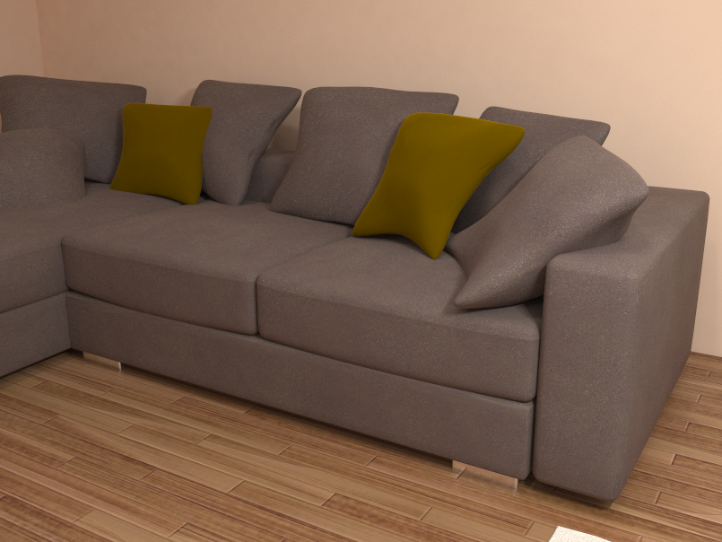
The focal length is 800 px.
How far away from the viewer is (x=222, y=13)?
433 cm

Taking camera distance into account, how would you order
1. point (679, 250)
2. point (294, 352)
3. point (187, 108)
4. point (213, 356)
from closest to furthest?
point (679, 250)
point (294, 352)
point (213, 356)
point (187, 108)

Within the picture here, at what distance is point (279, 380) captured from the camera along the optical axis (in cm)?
283

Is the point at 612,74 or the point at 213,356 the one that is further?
the point at 612,74

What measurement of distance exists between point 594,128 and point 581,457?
3.80 feet

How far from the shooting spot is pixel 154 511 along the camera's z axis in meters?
2.37

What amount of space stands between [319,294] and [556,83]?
1.60 metres

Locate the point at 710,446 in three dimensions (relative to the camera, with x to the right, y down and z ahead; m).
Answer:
(1.19, 0.60, 2.71)

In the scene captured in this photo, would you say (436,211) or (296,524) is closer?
(296,524)

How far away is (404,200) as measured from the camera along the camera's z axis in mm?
2916

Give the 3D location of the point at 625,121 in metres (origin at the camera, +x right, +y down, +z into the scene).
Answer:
(1.13, -0.64, 3.38)

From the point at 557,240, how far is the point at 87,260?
190cm

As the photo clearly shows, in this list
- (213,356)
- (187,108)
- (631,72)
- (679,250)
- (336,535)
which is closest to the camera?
(336,535)

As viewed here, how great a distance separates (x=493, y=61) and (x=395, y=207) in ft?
3.54

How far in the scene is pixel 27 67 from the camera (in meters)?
5.09

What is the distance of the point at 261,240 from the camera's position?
311cm

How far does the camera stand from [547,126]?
293 cm

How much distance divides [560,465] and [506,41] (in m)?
2.02

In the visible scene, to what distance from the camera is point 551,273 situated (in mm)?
2202

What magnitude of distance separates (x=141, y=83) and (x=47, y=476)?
2868 mm

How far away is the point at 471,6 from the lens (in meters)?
3.60

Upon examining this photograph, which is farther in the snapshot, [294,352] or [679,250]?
[294,352]

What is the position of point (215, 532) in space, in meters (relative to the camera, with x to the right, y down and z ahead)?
(-0.41, 0.74, 2.27)
